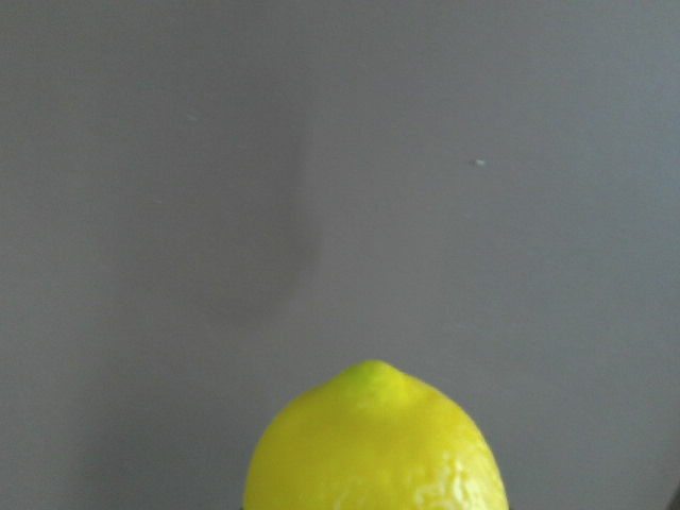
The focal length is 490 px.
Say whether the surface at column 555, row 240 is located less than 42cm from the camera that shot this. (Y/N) Y
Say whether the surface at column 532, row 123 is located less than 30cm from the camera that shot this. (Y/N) Y
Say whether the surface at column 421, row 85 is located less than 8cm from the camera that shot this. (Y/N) N
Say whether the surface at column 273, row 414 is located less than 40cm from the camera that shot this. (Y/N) Y
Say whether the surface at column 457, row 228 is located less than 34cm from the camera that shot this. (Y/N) Y
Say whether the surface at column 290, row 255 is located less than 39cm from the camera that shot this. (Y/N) Y
